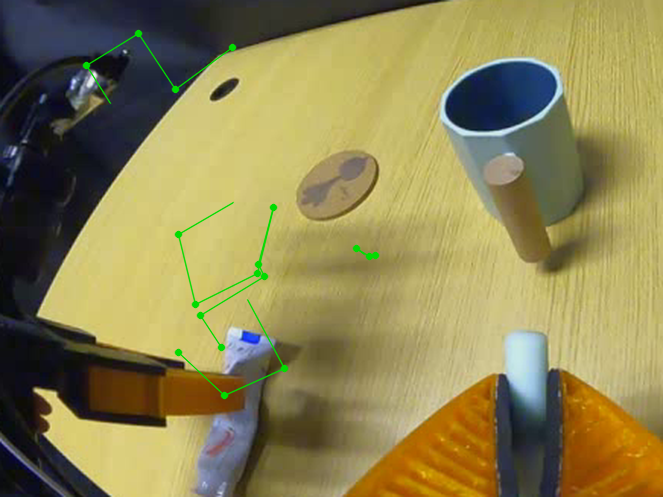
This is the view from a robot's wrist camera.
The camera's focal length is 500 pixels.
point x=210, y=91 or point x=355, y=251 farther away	Point x=210, y=91
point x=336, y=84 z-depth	56.9 cm
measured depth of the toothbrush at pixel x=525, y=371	13.2 cm
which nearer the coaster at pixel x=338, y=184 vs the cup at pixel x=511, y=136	The cup
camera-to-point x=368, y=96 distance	51.8 cm
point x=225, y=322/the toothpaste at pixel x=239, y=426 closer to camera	The toothpaste at pixel x=239, y=426
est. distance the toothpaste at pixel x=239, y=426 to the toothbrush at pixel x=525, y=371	24.9 cm
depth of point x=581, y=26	41.6 cm
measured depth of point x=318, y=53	65.8 cm
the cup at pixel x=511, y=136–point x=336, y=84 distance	37.4 cm
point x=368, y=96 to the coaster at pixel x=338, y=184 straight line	14.5 cm
